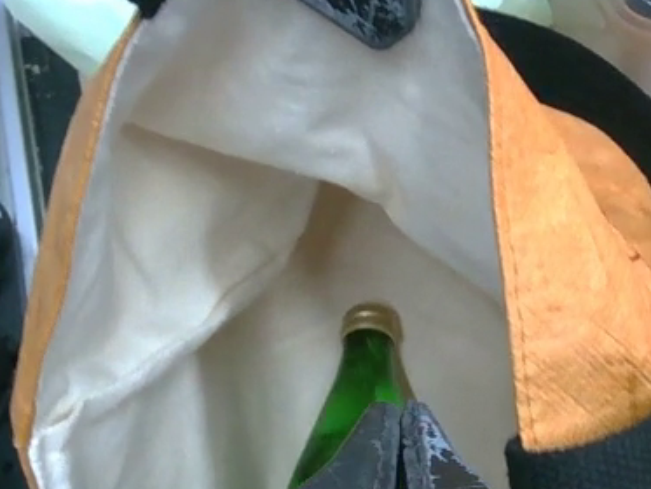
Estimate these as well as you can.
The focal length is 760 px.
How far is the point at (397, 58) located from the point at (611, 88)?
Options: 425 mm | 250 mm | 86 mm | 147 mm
147 mm

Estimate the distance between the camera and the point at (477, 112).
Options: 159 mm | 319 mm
159 mm

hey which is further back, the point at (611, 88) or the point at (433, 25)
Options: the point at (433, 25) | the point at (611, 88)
the point at (611, 88)

